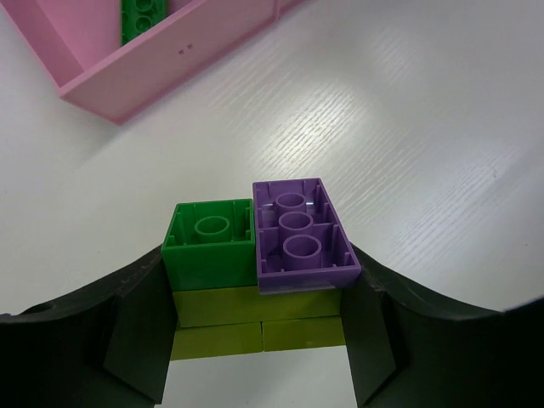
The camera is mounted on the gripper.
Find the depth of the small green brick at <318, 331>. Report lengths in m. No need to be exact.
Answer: Close to 0.13 m.
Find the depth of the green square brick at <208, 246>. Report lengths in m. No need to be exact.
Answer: Close to 0.11 m.
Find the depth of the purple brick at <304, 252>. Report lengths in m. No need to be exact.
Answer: Close to 0.11 m.
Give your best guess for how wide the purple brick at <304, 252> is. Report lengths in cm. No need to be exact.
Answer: Probably around 3 cm.
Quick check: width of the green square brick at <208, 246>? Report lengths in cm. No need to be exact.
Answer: Probably around 3 cm.
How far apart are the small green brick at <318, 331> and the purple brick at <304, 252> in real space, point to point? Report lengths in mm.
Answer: I'd say 41 mm.
